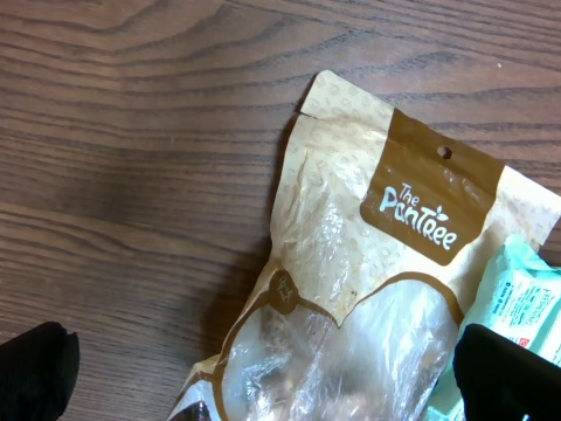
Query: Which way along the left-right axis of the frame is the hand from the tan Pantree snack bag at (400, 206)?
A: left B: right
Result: A
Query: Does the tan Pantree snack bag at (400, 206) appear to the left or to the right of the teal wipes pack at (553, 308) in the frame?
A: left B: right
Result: A
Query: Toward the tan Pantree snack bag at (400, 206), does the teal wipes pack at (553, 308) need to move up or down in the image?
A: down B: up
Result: B
